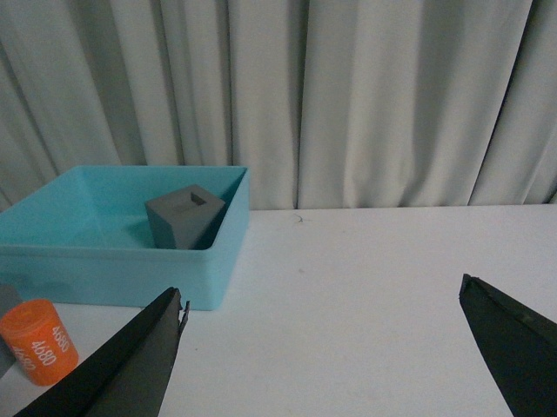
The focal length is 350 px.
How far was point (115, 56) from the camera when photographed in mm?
524

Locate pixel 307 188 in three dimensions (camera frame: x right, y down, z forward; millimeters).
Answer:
(52, -45, 634)

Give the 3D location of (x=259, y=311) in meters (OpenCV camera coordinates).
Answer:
(-0.025, 0.127, 0.446)

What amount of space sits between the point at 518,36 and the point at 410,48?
0.466 feet

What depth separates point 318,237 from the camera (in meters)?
0.584

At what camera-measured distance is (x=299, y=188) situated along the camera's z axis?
0.639 metres

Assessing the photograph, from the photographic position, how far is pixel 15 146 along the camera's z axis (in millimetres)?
601

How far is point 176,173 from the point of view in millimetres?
591

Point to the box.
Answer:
(122, 274)

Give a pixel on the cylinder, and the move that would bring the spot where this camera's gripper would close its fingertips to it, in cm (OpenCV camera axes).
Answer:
(36, 341), offset (-24.2, 10.3, 23.2)

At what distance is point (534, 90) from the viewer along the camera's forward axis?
51.8 cm

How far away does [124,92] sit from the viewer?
554 millimetres

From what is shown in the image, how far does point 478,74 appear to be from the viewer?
1.675 ft

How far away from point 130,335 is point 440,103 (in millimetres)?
584

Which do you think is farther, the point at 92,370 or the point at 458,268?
the point at 458,268

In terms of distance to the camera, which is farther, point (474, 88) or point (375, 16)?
point (474, 88)

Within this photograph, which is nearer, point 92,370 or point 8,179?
point 92,370

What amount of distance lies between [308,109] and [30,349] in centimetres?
46.4

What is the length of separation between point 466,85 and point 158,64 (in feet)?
1.530
